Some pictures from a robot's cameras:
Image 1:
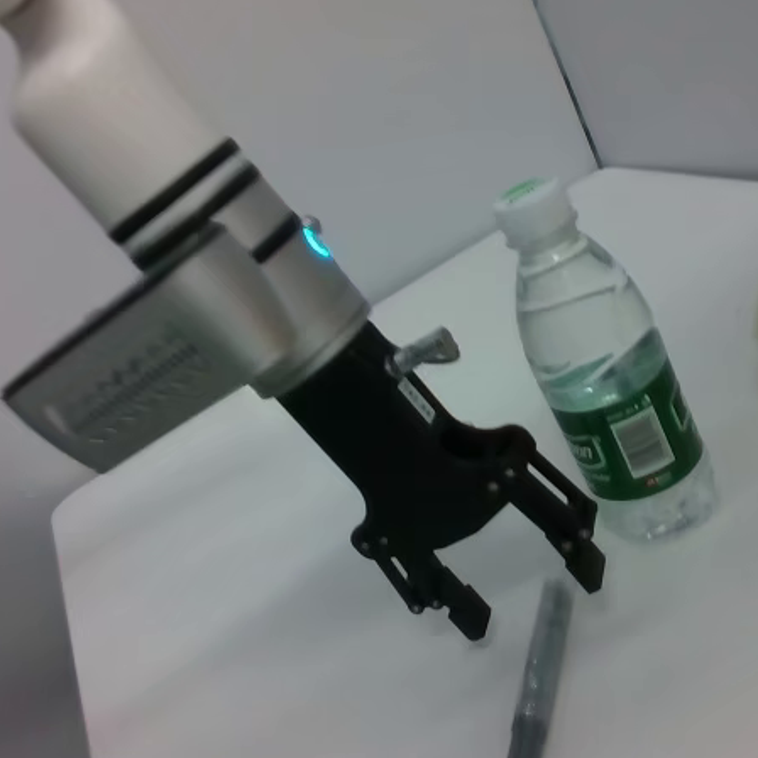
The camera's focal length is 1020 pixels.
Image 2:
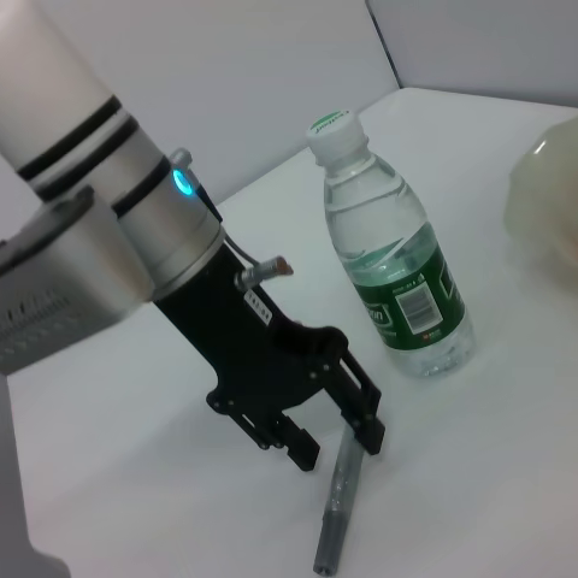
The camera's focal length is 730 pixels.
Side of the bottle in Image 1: right.
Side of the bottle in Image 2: right.
